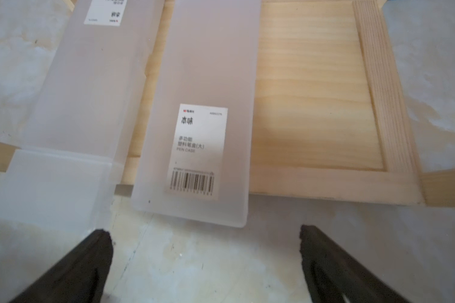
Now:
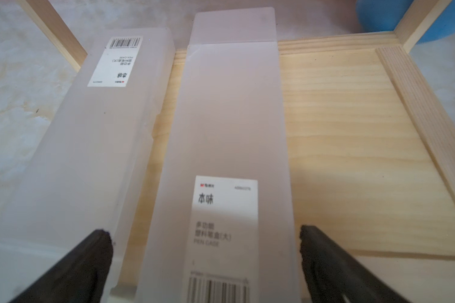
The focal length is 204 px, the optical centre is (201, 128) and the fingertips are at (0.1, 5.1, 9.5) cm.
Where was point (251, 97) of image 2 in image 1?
[230, 42]
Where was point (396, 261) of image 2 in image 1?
[324, 170]
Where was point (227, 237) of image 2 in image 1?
[201, 146]
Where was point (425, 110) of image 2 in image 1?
[378, 61]
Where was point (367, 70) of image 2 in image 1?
[340, 22]
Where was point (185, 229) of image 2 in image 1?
[170, 141]
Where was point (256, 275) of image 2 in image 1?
[219, 171]
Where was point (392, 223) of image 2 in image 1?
[328, 146]
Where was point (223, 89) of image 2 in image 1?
[207, 33]
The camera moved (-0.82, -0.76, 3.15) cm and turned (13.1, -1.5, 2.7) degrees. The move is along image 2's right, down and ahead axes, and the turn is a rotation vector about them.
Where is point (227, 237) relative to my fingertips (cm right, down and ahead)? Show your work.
Match in image 1: (201, 146)
Lens distortion: small, but non-square pixels can throw off triangulation
Depth by eye ≈ 9.8 cm
Right of the camera ≈ 1.2 cm
Down from the camera ≈ 4.9 cm
Offset = (right, down, depth) - fingertips = (1.2, 4.9, 9.8) - (0.1, 5.1, 9.5) = (1.1, -0.2, 0.3) cm
If I closed now, would that point be between the fingertips? yes
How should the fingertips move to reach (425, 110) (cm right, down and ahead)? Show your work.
Match in image 1: (378, 61)
Lens distortion: small
With the camera's turn undone = (378, 61) rotated by (-13.1, 1.5, -2.7) degrees = (376, 101)
Disparity in x = 376 - 425 = -49 px
Pixels from centre = 376 - 201 = 175 px
Depth = (focal length · move right - pixels from centre · move ahead) / disparity = (204 · (-0.82) - 175 · 3.15) / (-49) = (-167.28 - 551.25) / (-49) = -718.53 / (-49) = 14.7 cm
Right of the camera ≈ 16.3 cm
Down from the camera ≈ -1.2 cm
Offset = (right, down, depth) - fingertips = (16.3, -1.2, 14.7) - (0.1, 5.1, 9.5) = (16.2, -6.3, 5.2) cm
If I closed now, would that point be between the fingertips? no
